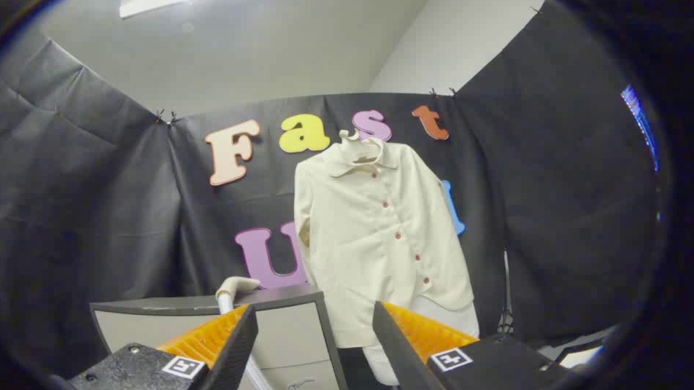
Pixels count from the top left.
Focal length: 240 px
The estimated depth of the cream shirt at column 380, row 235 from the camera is 59.1 centimetres.
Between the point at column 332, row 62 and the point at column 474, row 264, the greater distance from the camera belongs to the point at column 332, row 62.
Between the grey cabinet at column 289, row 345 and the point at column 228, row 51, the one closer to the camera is the grey cabinet at column 289, row 345.
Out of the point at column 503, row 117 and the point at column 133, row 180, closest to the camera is the point at column 133, row 180.
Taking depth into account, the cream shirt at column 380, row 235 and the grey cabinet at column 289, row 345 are 36.9 centimetres apart.
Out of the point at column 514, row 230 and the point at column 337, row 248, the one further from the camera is the point at column 514, row 230.
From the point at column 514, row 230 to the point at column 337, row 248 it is 104.3 centimetres.
